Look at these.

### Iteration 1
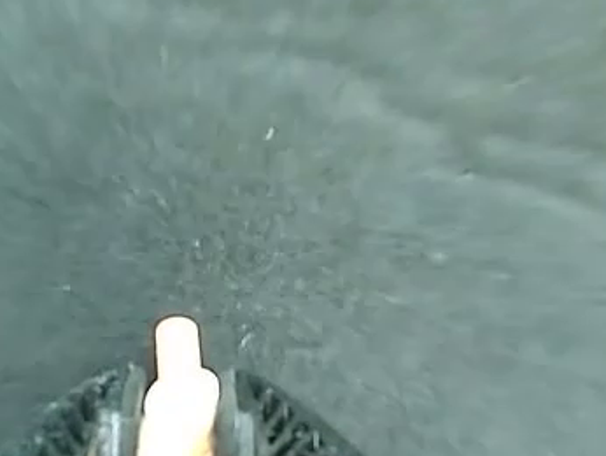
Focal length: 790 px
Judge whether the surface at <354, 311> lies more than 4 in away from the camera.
yep
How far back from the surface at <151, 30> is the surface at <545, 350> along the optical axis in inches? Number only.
1.1
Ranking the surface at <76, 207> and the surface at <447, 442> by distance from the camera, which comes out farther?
surface at <447, 442>
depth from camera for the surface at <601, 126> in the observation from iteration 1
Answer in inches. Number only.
5.7

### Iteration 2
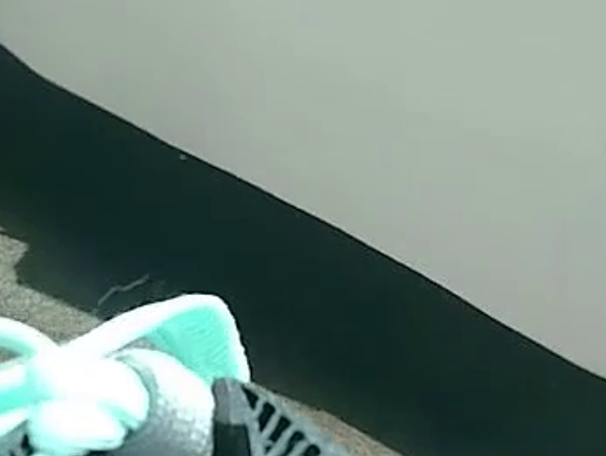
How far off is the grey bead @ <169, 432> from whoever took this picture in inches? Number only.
4.4
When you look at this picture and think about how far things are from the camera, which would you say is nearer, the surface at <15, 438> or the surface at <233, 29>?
surface at <15, 438>
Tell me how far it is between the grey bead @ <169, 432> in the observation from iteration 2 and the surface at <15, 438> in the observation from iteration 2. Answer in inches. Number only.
0.9
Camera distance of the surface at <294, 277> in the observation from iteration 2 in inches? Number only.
16.3
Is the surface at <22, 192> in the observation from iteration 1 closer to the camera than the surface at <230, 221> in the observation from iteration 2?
yep
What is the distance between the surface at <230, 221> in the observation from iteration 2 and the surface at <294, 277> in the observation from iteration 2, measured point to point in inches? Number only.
1.9
